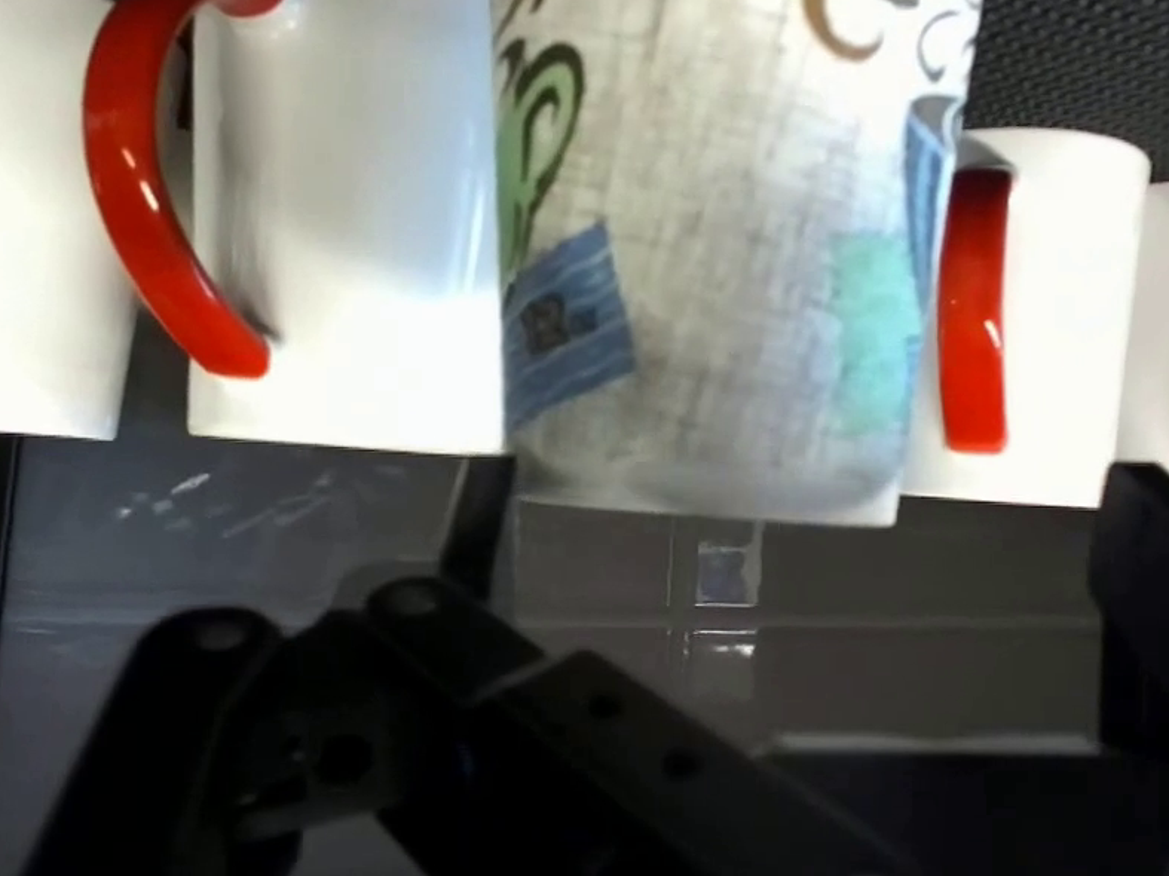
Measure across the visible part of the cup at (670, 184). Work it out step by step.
True size ≈ 6.2 cm
Opposite edges: (499, 184), (948, 184)
Size in pixels = 948 - 499 = 449 px
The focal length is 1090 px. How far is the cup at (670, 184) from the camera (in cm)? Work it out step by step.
Distance from the camera = focal length * true size / size in pixels = 1090 * 6.2 / 449 = 15.1 cm
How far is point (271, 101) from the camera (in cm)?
22.6
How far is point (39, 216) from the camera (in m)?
0.265
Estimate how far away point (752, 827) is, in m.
0.075
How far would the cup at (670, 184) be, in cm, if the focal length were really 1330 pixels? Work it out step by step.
Distance from the camera = focal length * true size / size in pixels = 1330 * 6.2 / 449 = 18.4 cm
